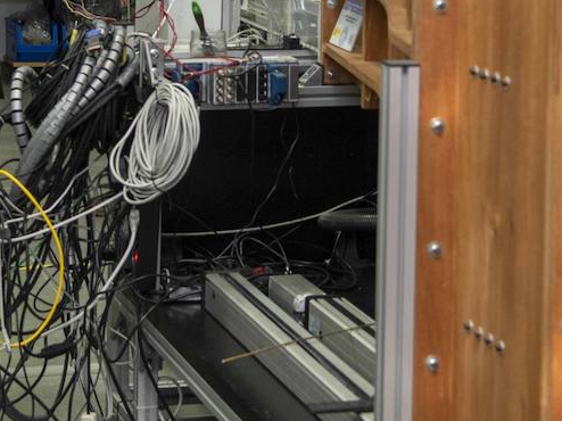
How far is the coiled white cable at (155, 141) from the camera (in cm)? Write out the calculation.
Edges: (192, 94), (124, 200)
Real span ≈ 21.5 cm
Span in the image = √((192 - 124)² + (200 - 94)²) = 126 px
Focal length ≈ 1650 px
Distance from the camera = focal length · real span / span in the image = 1650 · 21.5 / 126 = 281.5 cm
